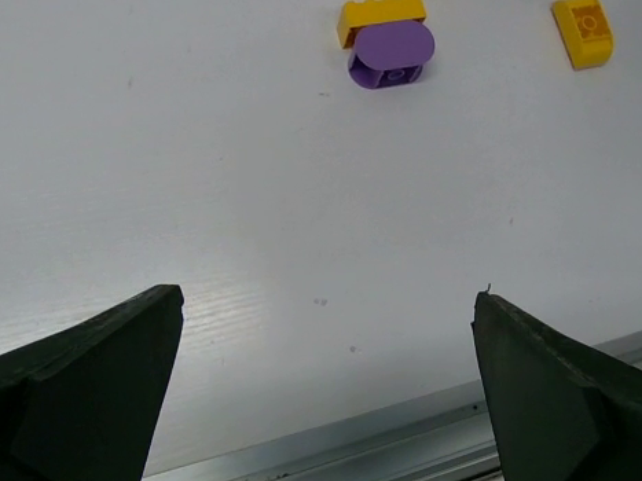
Prompt: If a person described the yellow lego near (580, 17) as being to the left of the purple rounded brick near (391, 51) here, did they make an error? Format: JSON
Response: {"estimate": "yes"}

Prompt: In 'from the camera, the purple rounded brick near (391, 51) is on the ___ of the yellow lego near (580, 17)', which option is correct, right or left? Format: JSON
Response: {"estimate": "left"}

